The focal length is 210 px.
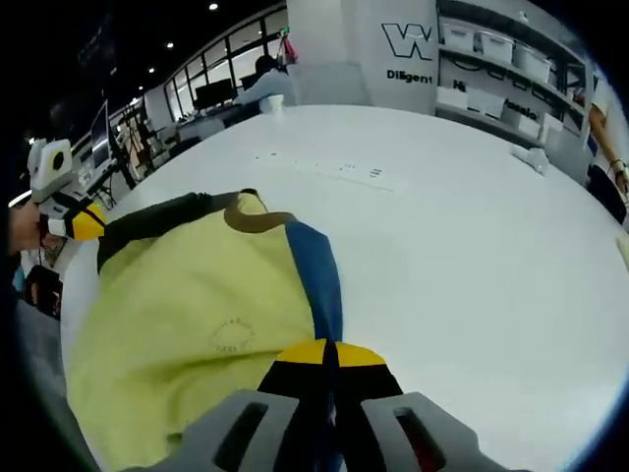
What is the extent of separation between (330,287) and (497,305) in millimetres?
146

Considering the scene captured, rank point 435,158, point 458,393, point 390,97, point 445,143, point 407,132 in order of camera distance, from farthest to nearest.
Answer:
point 390,97, point 407,132, point 445,143, point 435,158, point 458,393

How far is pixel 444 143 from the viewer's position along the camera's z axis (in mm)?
376

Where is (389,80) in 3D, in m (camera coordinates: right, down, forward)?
(0.702, -1.842, 1.671)

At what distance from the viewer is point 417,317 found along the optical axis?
136 millimetres

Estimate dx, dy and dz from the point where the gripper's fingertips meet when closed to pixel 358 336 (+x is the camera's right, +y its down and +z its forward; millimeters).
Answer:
(11, 6, 5)

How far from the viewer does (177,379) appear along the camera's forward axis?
0.10 metres

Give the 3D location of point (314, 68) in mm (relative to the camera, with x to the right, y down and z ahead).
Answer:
(-61, -976, 825)

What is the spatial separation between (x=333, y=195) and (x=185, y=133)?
2.86m

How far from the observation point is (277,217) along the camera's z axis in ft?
0.57

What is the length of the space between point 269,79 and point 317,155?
1.82 metres

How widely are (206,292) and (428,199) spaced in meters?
0.26

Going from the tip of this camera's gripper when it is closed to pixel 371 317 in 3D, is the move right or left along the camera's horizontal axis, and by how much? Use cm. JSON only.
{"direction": "right", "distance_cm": 2.2}

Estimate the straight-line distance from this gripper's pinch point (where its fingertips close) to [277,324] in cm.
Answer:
4.3

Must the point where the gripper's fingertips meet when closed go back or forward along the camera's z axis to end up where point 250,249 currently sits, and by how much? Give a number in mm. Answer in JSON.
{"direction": "forward", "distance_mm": 42}

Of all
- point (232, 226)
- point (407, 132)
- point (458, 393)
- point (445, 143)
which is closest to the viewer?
point (458, 393)

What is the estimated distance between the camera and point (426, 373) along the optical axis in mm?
107

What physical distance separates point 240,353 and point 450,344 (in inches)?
5.63

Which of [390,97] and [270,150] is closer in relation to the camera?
[270,150]

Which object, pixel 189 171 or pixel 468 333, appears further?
pixel 189 171

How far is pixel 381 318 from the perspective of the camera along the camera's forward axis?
0.14m

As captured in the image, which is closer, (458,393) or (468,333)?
(458,393)

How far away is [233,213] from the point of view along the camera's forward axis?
20.8 cm

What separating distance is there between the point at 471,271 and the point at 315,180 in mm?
222

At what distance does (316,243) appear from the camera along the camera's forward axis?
6.11 inches

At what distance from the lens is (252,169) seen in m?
0.33

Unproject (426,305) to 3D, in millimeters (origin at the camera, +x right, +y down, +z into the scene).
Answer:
(76, 45, 141)
